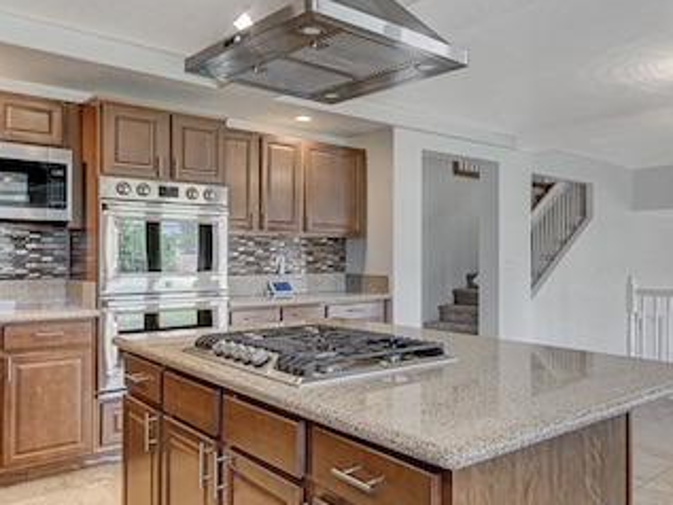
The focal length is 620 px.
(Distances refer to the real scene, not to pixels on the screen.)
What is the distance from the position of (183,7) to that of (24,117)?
1336mm

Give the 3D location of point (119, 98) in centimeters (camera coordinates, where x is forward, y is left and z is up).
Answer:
(398, 126, 92)

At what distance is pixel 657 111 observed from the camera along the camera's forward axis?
14.7 ft

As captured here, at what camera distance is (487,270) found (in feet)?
18.9

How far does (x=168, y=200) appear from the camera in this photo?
4015mm

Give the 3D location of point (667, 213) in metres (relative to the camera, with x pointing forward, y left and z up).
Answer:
(6.92, -4.02, 0.48)

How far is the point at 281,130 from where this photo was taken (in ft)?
16.5

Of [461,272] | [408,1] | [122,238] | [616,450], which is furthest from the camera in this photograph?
[461,272]

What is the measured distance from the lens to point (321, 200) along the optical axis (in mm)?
5017

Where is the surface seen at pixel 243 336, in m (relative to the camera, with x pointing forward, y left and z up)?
(2.27, 0.31, -0.30)

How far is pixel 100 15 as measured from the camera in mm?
3319

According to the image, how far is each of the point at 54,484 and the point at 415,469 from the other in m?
3.09

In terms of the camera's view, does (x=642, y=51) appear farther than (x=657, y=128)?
No

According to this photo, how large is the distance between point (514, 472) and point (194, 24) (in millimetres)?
2909

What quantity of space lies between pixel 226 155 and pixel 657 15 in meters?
2.80

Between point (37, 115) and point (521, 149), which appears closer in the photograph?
point (37, 115)

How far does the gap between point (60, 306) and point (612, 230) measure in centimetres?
546

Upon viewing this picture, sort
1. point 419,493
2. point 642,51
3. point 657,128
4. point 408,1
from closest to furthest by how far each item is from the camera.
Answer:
point 419,493
point 408,1
point 642,51
point 657,128

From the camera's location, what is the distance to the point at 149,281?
3.96m

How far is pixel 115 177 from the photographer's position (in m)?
3.86

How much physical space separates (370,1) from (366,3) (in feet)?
0.11

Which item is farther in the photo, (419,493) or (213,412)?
(213,412)

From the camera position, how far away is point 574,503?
4.40 ft
